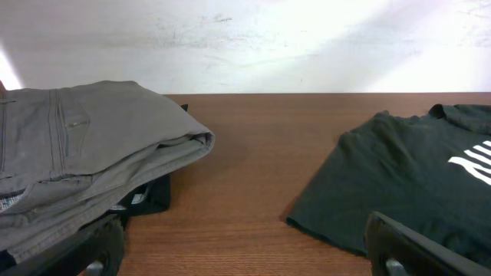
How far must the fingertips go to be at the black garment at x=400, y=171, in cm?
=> 34.3 centimeters
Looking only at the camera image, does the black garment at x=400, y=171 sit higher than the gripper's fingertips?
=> yes
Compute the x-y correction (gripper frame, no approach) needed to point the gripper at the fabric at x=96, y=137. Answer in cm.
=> left 18.4 centimeters / down 6.1 centimeters
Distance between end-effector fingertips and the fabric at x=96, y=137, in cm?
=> 28.0 centimeters
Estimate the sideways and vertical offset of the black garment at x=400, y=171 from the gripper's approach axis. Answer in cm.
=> right 22.2 centimeters / down 12.7 centimeters
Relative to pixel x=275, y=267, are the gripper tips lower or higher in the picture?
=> higher
